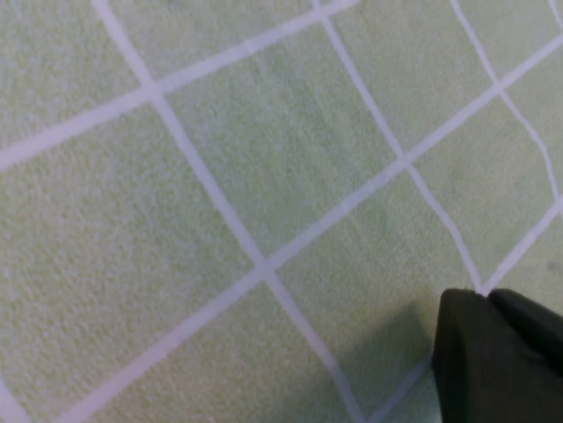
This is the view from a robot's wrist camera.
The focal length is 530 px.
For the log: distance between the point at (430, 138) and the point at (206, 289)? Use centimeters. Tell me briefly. The distance from the point at (430, 138) to the point at (206, 289) is 7.1 centimeters.
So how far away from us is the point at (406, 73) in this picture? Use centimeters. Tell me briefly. The distance from the camera to the point at (406, 73) is 13.4 centimeters.
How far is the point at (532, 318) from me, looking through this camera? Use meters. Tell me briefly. The point at (532, 318) appears at a camera distance of 0.099 meters.
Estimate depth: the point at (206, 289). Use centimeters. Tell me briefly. The estimated depth of the point at (206, 289) from the camera is 9.7 centimeters.
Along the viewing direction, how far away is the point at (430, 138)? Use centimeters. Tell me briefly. The distance between the lens and the point at (430, 138) is 13.3 centimeters.
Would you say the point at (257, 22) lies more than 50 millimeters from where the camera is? yep
